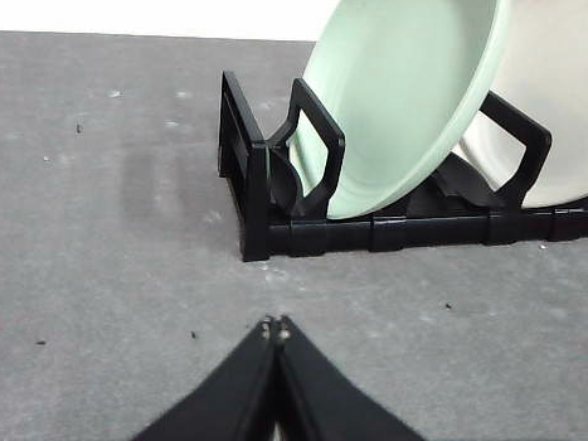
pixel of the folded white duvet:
No folded white duvet in view
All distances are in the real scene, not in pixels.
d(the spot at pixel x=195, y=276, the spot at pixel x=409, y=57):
19 centimeters
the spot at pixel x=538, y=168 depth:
36 centimeters
